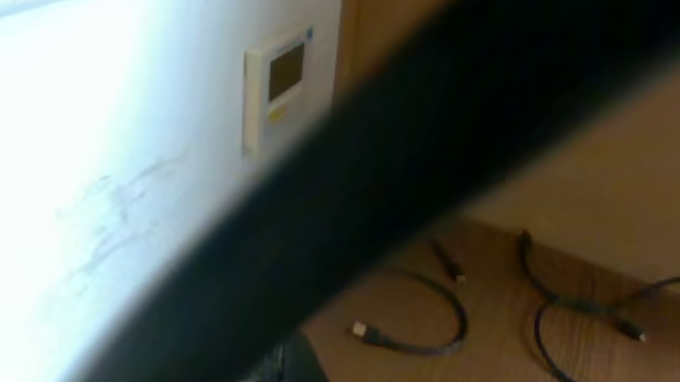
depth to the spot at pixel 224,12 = 51 centimeters
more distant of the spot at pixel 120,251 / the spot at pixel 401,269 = the spot at pixel 401,269
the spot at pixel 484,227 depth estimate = 81 centimeters
